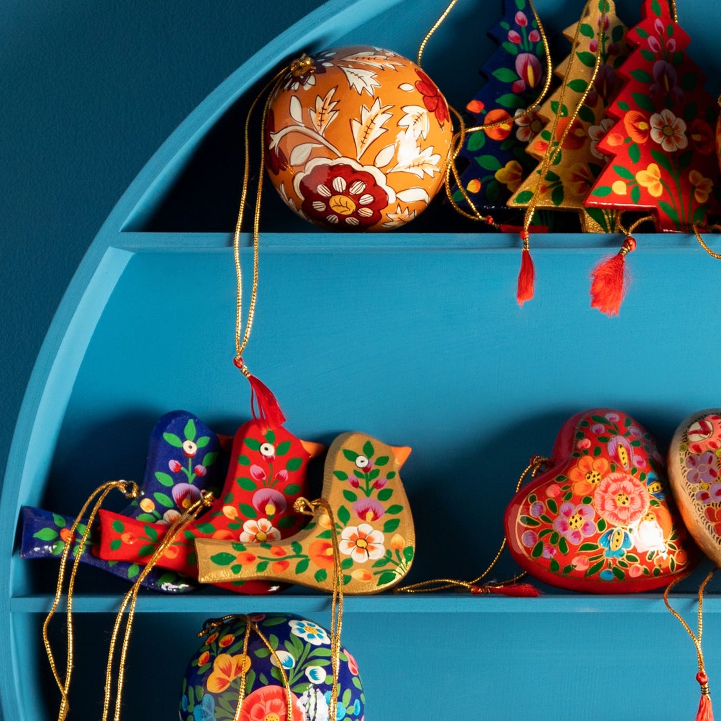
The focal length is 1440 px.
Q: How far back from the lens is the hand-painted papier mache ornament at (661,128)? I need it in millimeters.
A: ~568 mm.
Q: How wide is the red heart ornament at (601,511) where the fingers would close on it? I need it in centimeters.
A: ~7 cm.
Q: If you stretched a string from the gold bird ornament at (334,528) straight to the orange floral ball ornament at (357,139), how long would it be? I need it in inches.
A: ~6 in.
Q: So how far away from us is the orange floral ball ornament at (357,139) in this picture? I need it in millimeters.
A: ~542 mm.
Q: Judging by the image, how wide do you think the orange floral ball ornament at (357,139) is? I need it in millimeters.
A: ~73 mm.
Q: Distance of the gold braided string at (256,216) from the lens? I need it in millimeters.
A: ~559 mm.
